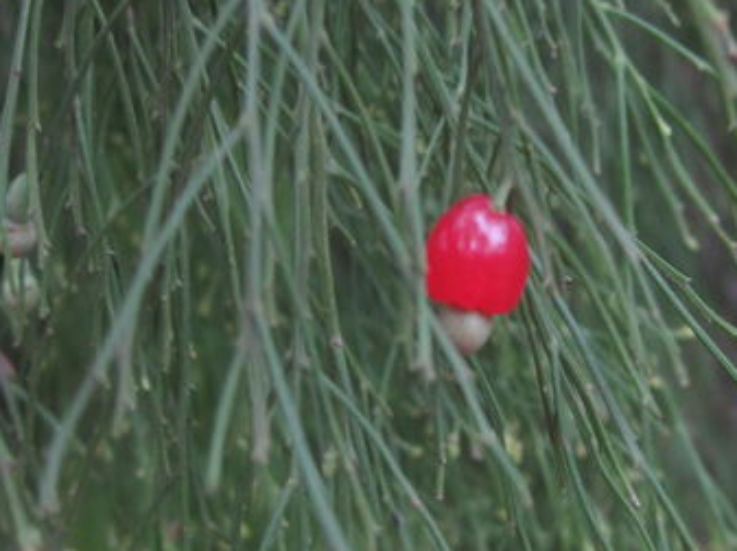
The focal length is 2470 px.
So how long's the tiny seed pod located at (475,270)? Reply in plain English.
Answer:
Probably 10 mm.
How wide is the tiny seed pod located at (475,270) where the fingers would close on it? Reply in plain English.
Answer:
About 6 mm, judging by the image.
